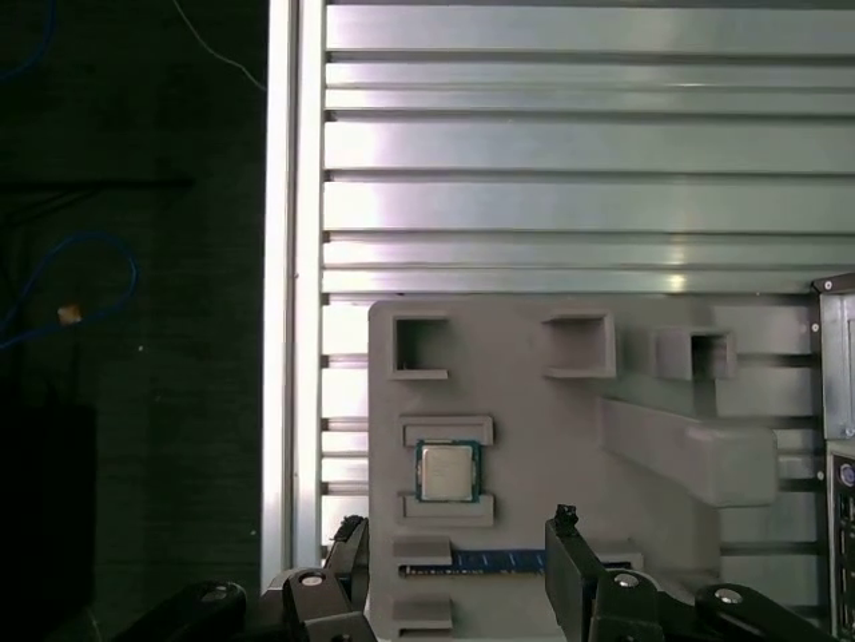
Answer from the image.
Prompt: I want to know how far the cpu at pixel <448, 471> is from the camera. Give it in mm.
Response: ~314 millimetres.

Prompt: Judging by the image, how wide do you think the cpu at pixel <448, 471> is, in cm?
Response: ~3.8 centimetres.

